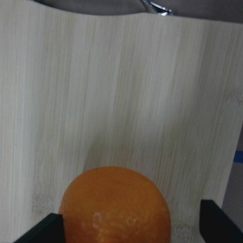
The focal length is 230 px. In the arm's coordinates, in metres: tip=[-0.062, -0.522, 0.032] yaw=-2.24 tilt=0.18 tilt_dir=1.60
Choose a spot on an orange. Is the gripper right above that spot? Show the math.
Orange: pixel (117, 208)
Spot straight below the gripper: (127, 193)
Gap right in the image ≈ -0.002 m
Gap up in the image ≈ 0.023 m (measured parallel to the ground, though from here the point appears below the landing spot)
Image right, in the arm's axes = (cos(yaw), sin(yaw)) = (cos(-2.24), sin(-2.24)) = (-0.620, -0.784)
Image up, in the arm's axes = (-sin(yaw), cos(yaw)) = (0.784, -0.620)
Move = gap right × image right + gap up × image up = -0.002 × (-0.620, -0.784) + 0.023 × (0.784, -0.620) = (0.019, -0.013) m
Goal = tip + move = (-0.062, -0.522) + (0.019, -0.013) = (-0.043, -0.535) m
Length of the move = √(0.019² + (-0.013)²) = 0.023 m
Lined up (within 0.02 m)? 0.023 ≥ 0.02, so no
